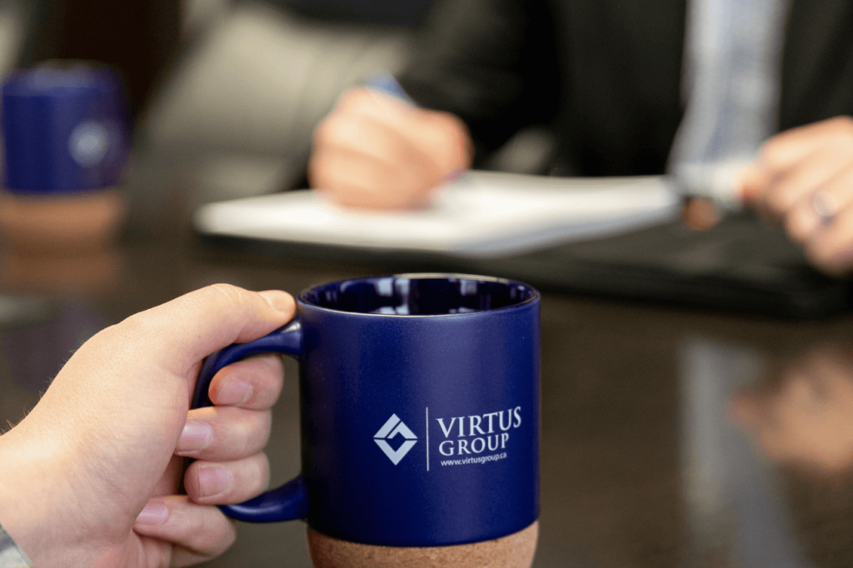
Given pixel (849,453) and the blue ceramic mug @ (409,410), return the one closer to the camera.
The blue ceramic mug @ (409,410) is closer.
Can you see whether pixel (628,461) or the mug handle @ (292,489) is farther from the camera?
Pixel (628,461) lies farther out.
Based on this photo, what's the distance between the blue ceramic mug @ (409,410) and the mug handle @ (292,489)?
My estimate is 5.7 centimeters.
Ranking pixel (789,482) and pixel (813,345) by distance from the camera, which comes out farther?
Pixel (813,345), it's more distant.
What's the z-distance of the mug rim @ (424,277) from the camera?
Roughly 52.4 centimeters.
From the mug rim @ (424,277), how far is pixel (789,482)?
Just about 17.7 centimeters.
